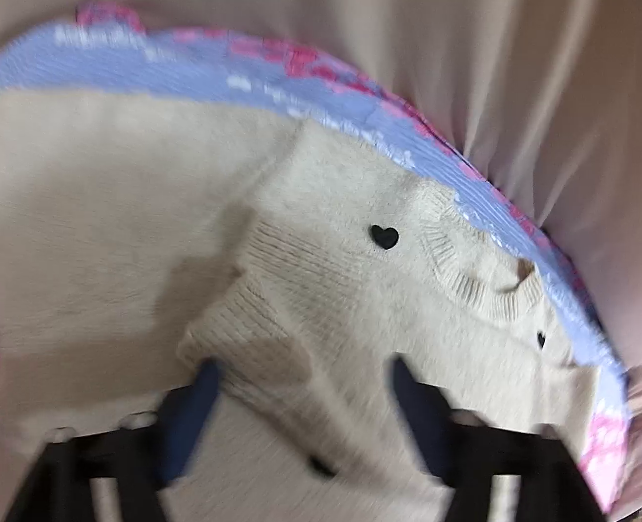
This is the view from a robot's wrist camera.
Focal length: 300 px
For this image, is the small cream knitted sweater located at (108,234) less than 3 inches away from the camera? Return a boolean.
=> false
From this vantage point, how far off is the spot at (347,214)? Give it in inches. Say it as you would aloud.
=> seven inches
Measure how far the neckline located at (492,294) and the small cream knitted sweater located at (108,234) are from each other. Give it in inches. Say it as you would aloud.
=> eleven inches
Could you estimate how far the ribbed cuff located at (230,324) is from the camera? Give it in inches. Say it as you would aloud.
=> five inches
Need the farther of the spot at (67,311) and the neckline located at (492,294) from the camera.
=> the neckline located at (492,294)
What's the length of the vector from the ribbed cuff located at (230,324) to the spot at (497,405)? Give it in inches. Say it as you would aloud.
=> eight inches
What's farther from the viewpoint: the spot at (505,87) or the spot at (399,481)?
=> the spot at (505,87)
Calculate the distance from the spot at (405,131) to the spot at (399,481). Give it in inches. Say it as you would aloud.
=> thirteen inches
